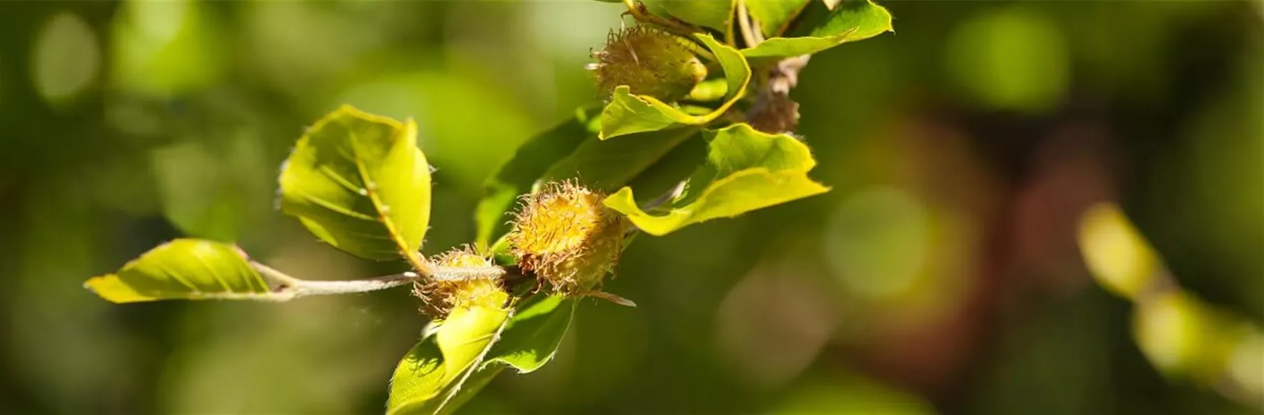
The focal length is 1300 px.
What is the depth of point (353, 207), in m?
0.211
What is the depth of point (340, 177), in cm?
20.7
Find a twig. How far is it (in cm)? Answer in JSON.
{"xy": [326, 286], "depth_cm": 21.7}
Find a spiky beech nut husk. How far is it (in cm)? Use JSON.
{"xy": [647, 63], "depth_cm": 22.5}
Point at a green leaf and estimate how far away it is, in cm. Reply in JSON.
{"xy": [732, 180], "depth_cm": 18.7}
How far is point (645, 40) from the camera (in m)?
0.226
